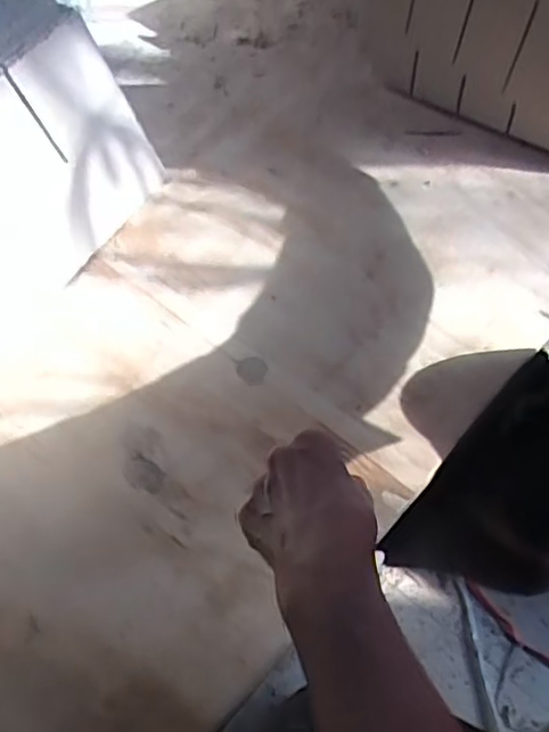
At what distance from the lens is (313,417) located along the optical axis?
22.92 inches

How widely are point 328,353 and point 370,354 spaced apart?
0.122ft

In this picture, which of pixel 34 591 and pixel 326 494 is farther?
pixel 34 591

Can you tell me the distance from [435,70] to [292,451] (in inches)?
19.80

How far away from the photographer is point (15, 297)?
667mm

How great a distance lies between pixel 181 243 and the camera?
720mm

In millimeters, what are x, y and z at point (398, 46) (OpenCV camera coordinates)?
(130, -331, 746)

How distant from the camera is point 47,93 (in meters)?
0.642

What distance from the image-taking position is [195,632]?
499 mm

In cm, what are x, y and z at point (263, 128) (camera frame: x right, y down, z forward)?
(-1.0, -26.6, 81.8)

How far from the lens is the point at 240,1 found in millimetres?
930

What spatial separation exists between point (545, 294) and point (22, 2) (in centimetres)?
52.6

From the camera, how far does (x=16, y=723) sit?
1.572 ft

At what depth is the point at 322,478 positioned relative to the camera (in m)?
0.402

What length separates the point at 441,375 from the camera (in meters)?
0.584

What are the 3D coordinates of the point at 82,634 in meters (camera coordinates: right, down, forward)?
(-0.136, 0.193, 0.509)

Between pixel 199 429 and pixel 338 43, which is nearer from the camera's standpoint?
pixel 199 429

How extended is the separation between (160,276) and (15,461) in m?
0.220

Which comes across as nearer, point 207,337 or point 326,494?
point 326,494

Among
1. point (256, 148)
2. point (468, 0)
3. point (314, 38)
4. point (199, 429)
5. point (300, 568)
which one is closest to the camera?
point (300, 568)

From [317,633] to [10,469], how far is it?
1.168 ft

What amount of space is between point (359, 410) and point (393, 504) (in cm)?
8.7

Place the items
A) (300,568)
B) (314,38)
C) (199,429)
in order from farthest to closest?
1. (314,38)
2. (199,429)
3. (300,568)
